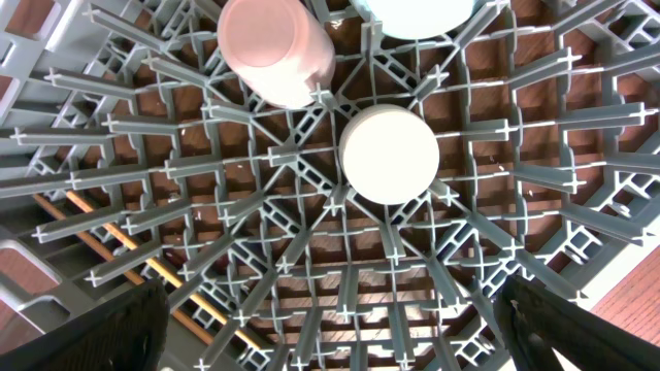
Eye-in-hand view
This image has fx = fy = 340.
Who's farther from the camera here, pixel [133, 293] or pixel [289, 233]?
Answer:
pixel [289, 233]
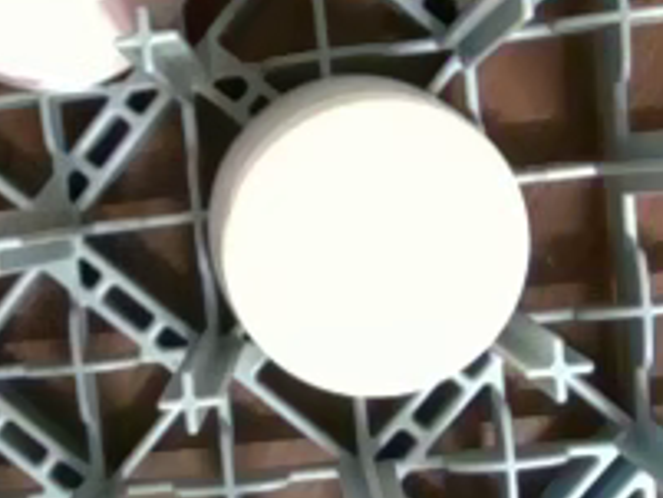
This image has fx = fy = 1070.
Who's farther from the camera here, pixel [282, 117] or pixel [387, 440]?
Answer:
pixel [387, 440]
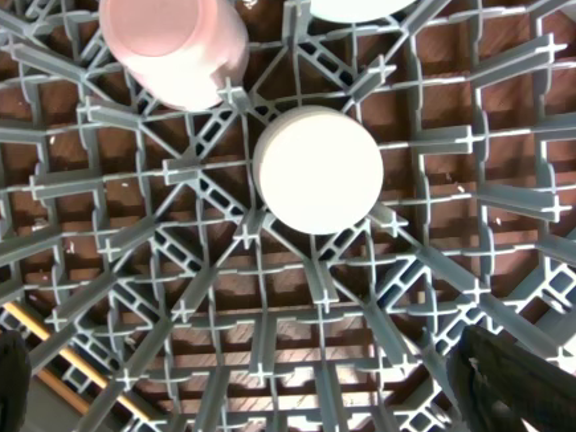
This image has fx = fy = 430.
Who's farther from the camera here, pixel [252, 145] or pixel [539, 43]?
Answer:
pixel [252, 145]
